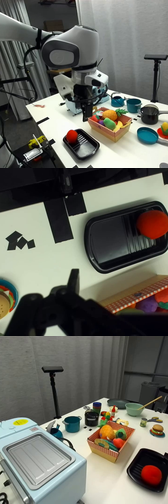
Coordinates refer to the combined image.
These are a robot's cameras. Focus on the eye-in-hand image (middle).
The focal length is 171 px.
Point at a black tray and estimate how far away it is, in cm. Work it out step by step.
Pixel: (110, 240)
Endpoints: (120, 210), (135, 263)
Span in pixels = √((135 - 120)² + (263 - 210)²) = 55 px
Actual span ≈ 15.6 cm
Distance from the camera = focal length × actual span / span in pixels = 171 × 15.6 / 55 = 48.5 cm
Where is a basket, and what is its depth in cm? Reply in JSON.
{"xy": [150, 290], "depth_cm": 45.5}
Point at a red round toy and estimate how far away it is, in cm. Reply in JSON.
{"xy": [153, 224], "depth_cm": 43.2}
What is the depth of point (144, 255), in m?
0.499
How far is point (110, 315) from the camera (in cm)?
8.6
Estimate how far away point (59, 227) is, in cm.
44.4
